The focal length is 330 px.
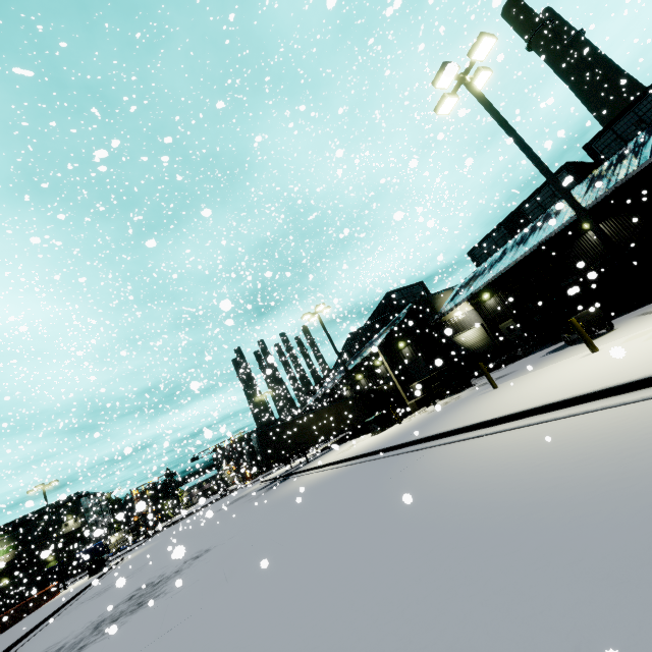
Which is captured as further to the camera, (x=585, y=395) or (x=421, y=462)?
(x=421, y=462)

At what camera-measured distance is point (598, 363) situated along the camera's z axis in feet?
27.6

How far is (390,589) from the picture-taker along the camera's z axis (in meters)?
3.83

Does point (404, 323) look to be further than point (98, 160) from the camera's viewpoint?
Yes

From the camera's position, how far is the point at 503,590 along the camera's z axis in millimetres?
2900

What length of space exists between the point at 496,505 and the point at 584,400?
11.7 feet

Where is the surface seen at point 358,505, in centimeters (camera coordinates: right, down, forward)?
(79, 445, 806)

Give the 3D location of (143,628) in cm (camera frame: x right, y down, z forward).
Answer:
(-417, 689, 744)

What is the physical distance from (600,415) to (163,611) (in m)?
10.4

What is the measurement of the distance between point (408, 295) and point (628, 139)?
18.8 meters

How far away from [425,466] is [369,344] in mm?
24431

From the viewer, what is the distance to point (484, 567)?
10.9ft

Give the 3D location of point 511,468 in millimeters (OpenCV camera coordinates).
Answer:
(3106, 2374, 5445)

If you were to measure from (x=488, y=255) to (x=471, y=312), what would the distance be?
605 cm

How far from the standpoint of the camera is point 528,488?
4.48m

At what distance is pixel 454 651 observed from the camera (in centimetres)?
254

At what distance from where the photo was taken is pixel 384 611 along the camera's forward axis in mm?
3475

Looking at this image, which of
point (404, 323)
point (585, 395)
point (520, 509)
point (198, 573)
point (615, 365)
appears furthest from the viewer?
point (404, 323)

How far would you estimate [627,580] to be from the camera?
2.39m

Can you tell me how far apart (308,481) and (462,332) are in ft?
62.0

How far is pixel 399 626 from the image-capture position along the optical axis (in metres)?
3.14

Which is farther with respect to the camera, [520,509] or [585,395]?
[585,395]

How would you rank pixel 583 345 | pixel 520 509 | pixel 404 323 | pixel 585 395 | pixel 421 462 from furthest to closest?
1. pixel 404 323
2. pixel 583 345
3. pixel 421 462
4. pixel 585 395
5. pixel 520 509
